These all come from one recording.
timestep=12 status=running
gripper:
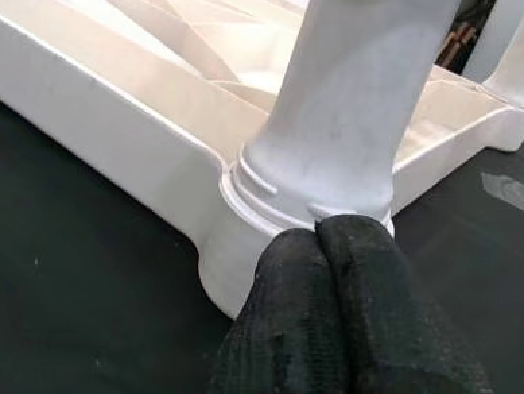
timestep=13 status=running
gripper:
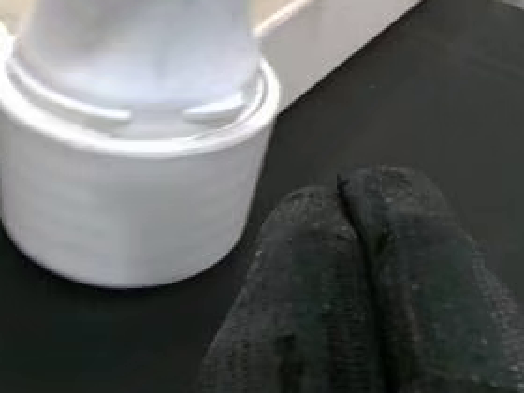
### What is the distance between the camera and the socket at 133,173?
142 mm.

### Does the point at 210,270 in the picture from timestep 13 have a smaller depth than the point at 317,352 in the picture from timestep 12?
No.

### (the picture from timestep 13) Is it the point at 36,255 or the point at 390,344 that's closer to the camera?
The point at 390,344.

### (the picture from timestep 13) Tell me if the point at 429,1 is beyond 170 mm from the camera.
Yes.

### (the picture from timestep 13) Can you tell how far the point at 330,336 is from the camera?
66 mm.

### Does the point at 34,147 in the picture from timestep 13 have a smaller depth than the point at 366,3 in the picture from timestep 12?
No.

